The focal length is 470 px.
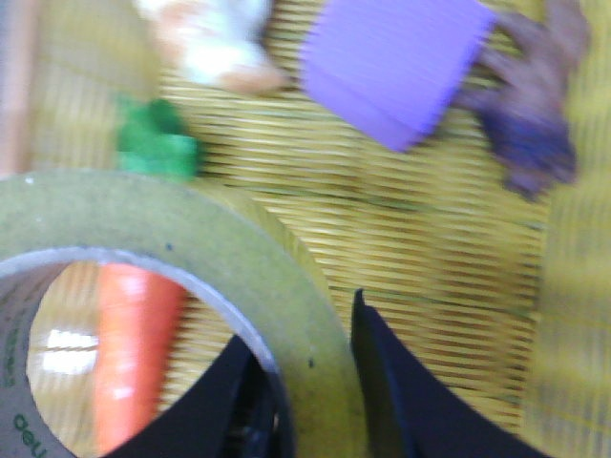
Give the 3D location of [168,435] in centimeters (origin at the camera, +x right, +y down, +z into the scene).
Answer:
(-1.9, 3.1, 6.7)

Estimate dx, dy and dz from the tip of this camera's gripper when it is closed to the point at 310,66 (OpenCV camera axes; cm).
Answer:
(0.1, -10.0, 9.6)

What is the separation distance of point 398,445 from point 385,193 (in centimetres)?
20.5

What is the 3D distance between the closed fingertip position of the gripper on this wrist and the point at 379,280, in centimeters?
14.7

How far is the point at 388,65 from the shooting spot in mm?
205

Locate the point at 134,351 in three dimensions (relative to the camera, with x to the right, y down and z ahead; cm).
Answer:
(-8.1, 6.4, 22.6)

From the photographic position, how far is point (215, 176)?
0.266 meters

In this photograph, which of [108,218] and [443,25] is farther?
[443,25]

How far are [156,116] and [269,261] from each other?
0.170 meters

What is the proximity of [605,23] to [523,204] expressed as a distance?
10.0 cm

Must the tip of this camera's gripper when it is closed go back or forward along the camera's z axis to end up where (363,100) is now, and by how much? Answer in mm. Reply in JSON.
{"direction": "forward", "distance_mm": 95}

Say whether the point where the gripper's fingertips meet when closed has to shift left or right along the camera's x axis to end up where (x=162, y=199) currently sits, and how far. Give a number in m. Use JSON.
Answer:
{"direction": "left", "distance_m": 0.029}

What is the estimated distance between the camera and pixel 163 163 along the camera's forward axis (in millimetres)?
233

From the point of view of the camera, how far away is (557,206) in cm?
25.6

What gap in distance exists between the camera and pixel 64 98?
0.725 feet

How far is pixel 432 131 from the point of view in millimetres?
265

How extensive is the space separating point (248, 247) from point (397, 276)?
181 millimetres

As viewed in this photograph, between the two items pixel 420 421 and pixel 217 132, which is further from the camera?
pixel 217 132

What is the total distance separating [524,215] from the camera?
0.259m

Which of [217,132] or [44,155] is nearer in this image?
[44,155]

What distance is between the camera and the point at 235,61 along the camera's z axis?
0.749ft

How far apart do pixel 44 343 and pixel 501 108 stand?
24.7 cm

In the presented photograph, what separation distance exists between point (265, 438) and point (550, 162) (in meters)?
0.205

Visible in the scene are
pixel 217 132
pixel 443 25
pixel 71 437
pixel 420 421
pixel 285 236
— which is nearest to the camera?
pixel 420 421

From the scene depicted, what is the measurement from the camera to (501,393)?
0.815ft

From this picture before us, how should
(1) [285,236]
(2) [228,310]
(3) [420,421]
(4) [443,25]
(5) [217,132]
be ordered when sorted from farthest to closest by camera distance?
(5) [217,132]
(4) [443,25]
(1) [285,236]
(2) [228,310]
(3) [420,421]

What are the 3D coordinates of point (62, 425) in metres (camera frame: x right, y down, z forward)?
(-0.112, 0.097, 0.222)
